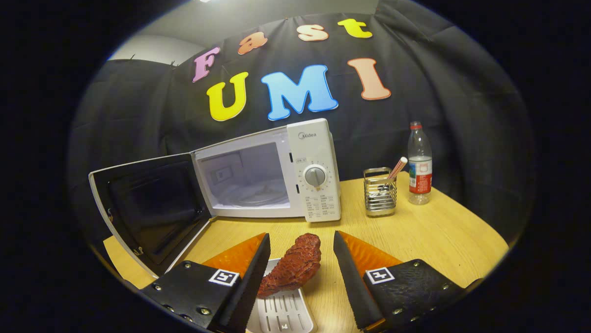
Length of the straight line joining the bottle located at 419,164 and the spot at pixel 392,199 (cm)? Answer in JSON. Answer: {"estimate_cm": 10.5}
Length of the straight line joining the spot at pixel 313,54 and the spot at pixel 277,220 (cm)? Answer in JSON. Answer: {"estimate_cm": 86.9}
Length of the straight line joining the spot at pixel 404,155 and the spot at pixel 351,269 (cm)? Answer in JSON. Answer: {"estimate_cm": 71.1}
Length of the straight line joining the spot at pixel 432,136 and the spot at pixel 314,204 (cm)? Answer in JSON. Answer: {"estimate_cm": 68.7}
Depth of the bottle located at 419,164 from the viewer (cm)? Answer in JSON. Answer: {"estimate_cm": 26.6}
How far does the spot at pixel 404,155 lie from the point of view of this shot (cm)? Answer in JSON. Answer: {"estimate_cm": 60.3}
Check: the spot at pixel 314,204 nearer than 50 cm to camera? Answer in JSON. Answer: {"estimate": true}
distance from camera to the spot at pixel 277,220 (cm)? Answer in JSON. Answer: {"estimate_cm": 35.4}
